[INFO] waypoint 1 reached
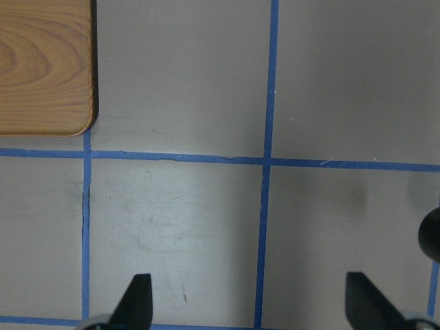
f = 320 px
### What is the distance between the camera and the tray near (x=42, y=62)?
16.3 inches.

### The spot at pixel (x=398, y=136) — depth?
Looks like 16.6 inches.

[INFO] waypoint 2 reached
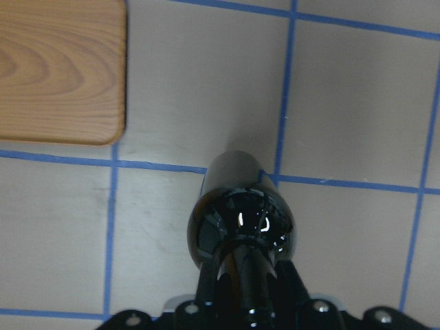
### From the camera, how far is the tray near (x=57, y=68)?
17.4 inches, roughly.

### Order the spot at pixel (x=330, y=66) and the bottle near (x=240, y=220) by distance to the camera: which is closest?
It's the bottle near (x=240, y=220).

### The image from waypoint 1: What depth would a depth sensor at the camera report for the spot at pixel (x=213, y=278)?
17.3 inches or so.

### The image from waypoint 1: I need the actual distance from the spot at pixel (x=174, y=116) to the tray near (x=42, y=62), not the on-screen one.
approx 7.3 inches

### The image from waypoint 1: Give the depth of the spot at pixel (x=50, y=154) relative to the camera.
Depth: 16.8 inches.

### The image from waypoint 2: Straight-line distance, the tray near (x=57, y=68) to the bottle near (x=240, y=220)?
They're about 15.1 inches apart.

